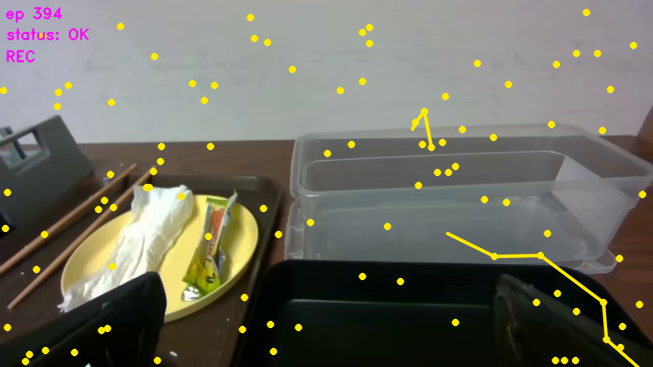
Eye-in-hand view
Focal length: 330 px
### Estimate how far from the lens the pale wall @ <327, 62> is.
approx. 55.5 centimetres

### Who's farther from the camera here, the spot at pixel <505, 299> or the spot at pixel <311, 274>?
the spot at pixel <311, 274>

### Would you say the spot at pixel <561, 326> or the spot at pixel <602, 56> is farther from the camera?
the spot at pixel <602, 56>

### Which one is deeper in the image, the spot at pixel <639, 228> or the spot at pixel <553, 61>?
the spot at pixel <553, 61>

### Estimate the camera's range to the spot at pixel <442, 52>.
approx. 54.2 centimetres

